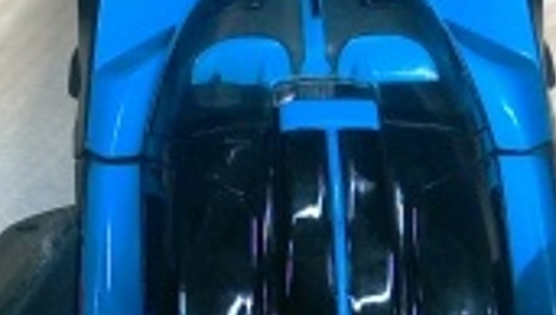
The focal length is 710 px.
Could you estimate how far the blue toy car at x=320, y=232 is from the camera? Maybe 7.5 centimetres.
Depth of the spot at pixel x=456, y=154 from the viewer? Roughly 8.3 centimetres.
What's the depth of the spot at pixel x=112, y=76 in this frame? About 8.9 centimetres from the camera.
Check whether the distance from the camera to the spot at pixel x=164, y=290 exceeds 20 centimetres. Nope
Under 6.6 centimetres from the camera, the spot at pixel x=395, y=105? Nope
